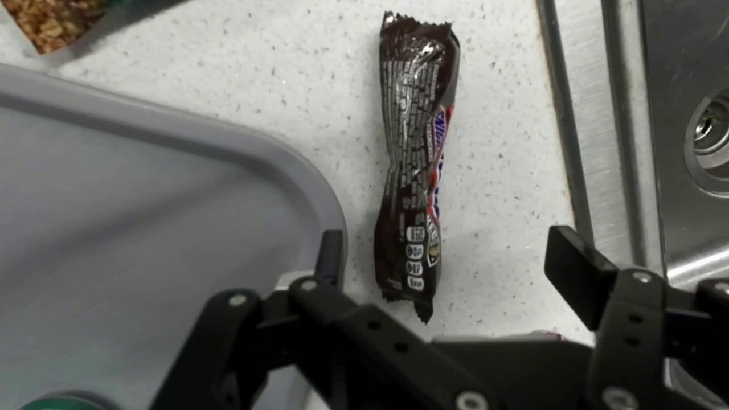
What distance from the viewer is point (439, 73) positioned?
0.540 feet

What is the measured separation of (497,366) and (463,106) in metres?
0.137

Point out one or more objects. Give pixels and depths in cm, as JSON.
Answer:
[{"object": "stainless steel sink", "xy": [592, 113], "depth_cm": 20.1}, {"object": "white speckled tabletop", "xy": [500, 171], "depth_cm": 21.0}, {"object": "flat grey plastic tray", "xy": [143, 171], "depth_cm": 18.7}]

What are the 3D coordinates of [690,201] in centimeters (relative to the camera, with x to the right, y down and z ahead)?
(17.7, 0.1, 22.9)

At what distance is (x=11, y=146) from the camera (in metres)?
0.178

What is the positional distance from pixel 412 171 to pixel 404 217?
0.81 inches

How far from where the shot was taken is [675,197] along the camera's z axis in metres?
0.227

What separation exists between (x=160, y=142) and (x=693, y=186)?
272 mm

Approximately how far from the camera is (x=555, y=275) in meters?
0.158

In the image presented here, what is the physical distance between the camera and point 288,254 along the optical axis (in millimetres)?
209

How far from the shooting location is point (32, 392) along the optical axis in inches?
8.56

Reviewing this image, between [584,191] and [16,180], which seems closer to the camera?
[16,180]

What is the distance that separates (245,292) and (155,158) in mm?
106

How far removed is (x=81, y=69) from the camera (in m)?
0.173

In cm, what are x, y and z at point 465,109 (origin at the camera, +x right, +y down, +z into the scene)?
(4.6, -4.3, 19.7)

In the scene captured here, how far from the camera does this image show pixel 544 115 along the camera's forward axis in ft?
0.665

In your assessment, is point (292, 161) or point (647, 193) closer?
point (292, 161)

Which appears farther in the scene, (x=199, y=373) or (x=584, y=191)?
(x=584, y=191)
